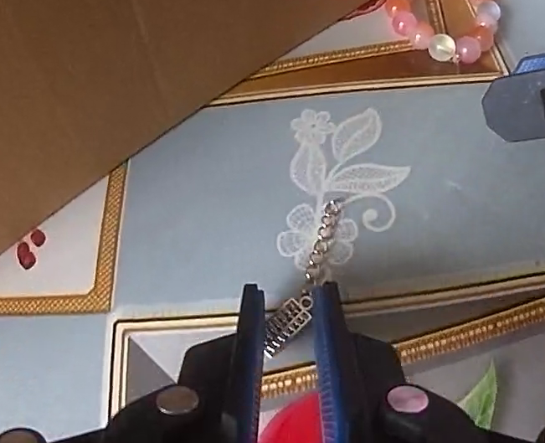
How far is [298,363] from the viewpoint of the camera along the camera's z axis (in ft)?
0.419

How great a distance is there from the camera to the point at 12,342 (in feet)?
0.446

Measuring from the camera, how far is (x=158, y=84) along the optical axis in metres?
0.149

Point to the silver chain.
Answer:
(312, 277)

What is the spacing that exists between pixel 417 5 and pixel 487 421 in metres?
0.160

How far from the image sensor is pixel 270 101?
0.562ft

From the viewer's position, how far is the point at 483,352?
0.407 feet

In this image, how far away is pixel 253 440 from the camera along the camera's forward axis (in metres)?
0.079

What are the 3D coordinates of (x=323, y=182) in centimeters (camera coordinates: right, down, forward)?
(1.5, -1.2, 15.4)

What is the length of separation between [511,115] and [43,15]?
12.6cm

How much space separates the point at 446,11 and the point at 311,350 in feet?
0.482

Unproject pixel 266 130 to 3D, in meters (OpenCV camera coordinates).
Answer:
(-0.002, -0.030, 0.165)

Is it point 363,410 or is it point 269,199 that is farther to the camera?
point 269,199

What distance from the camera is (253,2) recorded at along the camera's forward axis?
0.497 ft

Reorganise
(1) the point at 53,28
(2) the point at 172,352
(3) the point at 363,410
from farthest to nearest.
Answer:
(2) the point at 172,352
(1) the point at 53,28
(3) the point at 363,410

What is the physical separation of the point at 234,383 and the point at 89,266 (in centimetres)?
7.6

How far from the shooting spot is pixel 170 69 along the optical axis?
14.9cm

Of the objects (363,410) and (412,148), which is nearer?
(363,410)
